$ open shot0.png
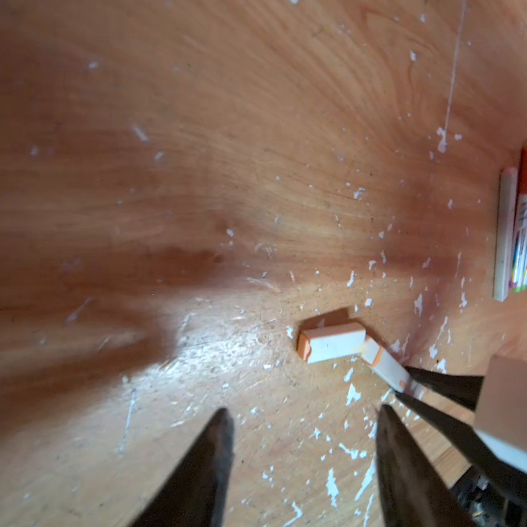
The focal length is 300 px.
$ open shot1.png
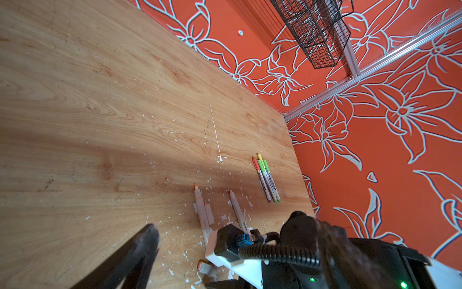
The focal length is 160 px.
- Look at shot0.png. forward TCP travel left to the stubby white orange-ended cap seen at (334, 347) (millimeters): 59
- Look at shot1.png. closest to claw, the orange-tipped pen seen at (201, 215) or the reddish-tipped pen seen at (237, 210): orange-tipped pen
